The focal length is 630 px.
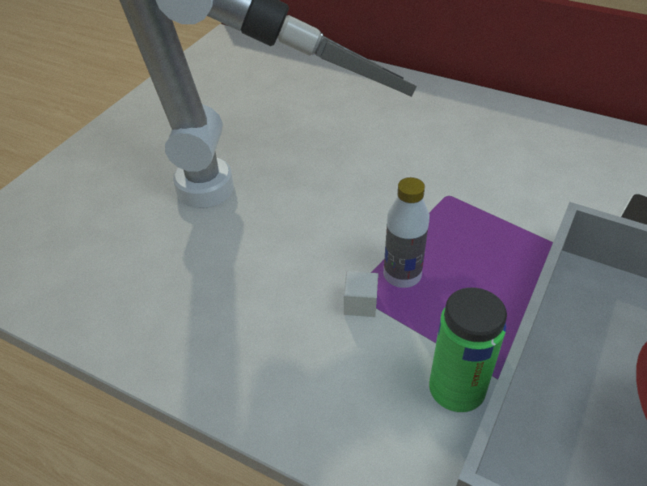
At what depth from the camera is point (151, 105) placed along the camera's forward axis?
1.089 m

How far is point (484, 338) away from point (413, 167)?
436 millimetres

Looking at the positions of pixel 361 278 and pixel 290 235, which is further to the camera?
pixel 290 235

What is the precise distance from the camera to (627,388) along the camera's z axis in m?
0.676

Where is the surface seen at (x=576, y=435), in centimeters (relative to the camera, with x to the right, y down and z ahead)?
(25.9, 19.6, 63.9)

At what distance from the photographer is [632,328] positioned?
73.1 cm

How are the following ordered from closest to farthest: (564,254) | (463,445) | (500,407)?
(500,407) → (463,445) → (564,254)

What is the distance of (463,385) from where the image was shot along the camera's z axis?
24.47 inches

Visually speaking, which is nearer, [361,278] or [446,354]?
[446,354]

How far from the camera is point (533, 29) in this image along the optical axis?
3.348 feet

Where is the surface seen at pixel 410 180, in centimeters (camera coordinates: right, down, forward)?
(9.8, -7.1, 70.5)

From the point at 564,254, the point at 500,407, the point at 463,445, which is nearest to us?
the point at 500,407

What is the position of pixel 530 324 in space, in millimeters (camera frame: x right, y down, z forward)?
(215, 84, 650)

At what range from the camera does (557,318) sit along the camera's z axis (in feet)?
2.438

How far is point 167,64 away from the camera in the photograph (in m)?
0.756

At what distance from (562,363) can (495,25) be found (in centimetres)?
60.7

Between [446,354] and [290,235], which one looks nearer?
[446,354]

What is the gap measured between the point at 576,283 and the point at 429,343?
0.210 m

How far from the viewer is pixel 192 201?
0.888 metres

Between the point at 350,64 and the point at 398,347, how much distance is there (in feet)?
1.069

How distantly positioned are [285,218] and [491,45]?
49.5 cm

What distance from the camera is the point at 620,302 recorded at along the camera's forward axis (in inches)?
29.85

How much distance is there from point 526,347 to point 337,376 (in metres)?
0.220
